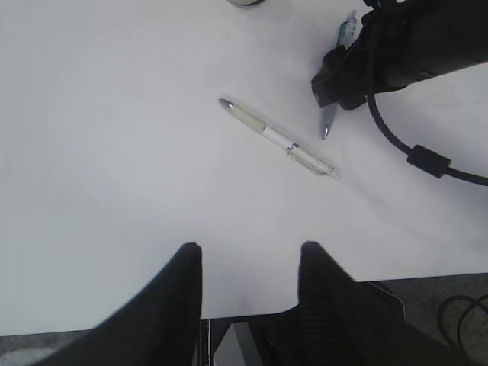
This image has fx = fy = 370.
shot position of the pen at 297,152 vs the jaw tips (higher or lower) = higher
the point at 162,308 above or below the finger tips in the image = below
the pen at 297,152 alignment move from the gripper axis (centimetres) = right: 5.1 / down: 4.7
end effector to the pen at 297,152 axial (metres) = 0.262
